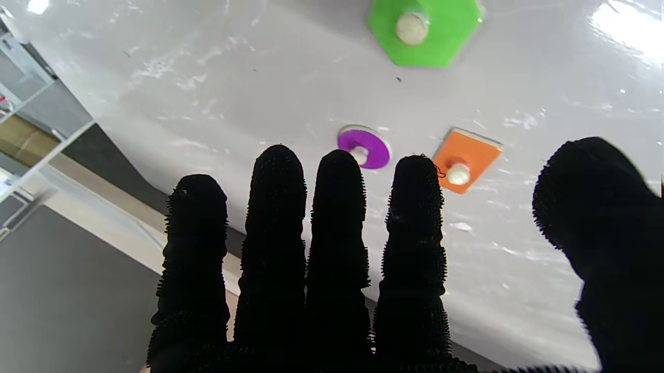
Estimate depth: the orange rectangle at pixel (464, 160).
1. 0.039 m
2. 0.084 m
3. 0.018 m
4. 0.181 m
4
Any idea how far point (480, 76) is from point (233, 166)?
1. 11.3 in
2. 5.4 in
1
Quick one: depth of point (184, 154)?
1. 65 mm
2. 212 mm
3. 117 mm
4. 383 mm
4
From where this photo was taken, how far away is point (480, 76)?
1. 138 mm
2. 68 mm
1
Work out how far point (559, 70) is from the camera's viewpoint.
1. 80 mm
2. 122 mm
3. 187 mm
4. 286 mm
2
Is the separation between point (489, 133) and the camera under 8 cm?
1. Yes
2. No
2
